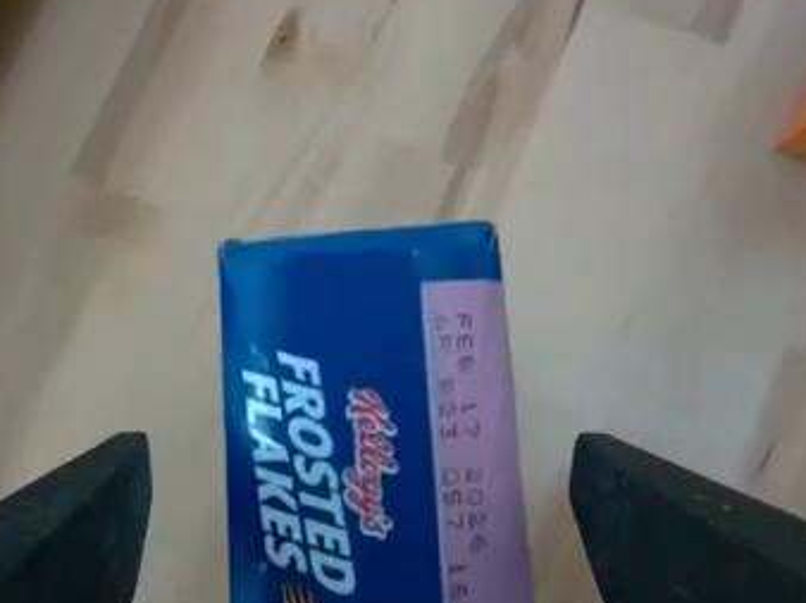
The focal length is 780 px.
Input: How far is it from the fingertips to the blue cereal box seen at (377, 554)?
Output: 0.015 metres
